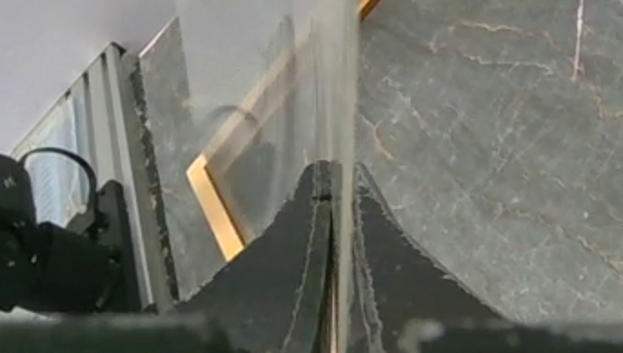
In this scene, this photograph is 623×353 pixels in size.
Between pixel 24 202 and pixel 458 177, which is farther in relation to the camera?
pixel 24 202

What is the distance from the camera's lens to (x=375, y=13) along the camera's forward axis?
1.751ft

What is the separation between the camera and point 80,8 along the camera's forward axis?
2.624 ft

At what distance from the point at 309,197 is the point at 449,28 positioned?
0.375 m

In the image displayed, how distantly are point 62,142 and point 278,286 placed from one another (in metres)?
0.754

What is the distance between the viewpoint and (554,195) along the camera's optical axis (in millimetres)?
373

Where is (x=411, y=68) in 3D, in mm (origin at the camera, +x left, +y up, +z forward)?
(-63, 68, 483)

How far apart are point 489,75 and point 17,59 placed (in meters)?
0.562

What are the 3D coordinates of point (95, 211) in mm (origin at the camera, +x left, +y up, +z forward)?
(176, -27, 658)

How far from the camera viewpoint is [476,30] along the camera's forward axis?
0.458m

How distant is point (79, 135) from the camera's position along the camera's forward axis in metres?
0.781

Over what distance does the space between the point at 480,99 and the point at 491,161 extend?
42 millimetres

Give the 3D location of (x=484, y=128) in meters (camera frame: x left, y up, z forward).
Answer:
(-0.094, 0.027, 0.422)

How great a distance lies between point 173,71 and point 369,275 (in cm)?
63.7

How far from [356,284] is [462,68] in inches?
14.87

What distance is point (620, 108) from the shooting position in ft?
1.205

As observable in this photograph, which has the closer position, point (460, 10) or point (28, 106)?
point (460, 10)

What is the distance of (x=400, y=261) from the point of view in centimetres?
9.5

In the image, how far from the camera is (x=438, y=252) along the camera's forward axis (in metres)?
0.409

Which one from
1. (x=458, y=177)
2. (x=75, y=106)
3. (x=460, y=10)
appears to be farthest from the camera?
(x=75, y=106)

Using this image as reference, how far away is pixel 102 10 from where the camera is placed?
808mm

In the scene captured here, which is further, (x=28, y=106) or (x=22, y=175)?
(x=28, y=106)

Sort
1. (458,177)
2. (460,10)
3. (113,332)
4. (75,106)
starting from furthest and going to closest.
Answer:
(75,106) → (460,10) → (458,177) → (113,332)
